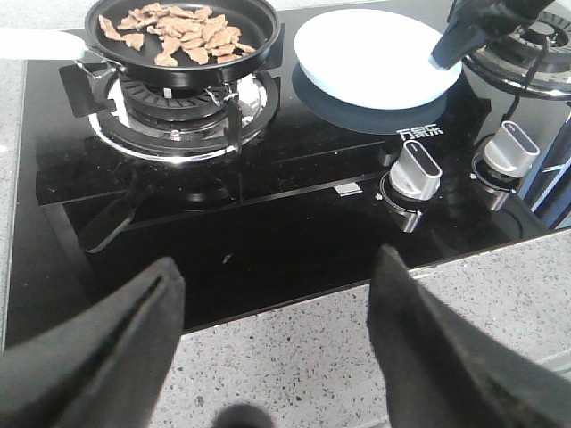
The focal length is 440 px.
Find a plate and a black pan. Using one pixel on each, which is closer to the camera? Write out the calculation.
Plate: at (366, 57), depth ≈ 51.4 cm
Black pan: at (254, 17), depth ≈ 42.1 cm
Comparison: 42.1 < 51.4
Answer: black pan
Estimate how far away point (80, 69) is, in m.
0.36
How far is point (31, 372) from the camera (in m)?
0.07
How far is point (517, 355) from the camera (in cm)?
7.4
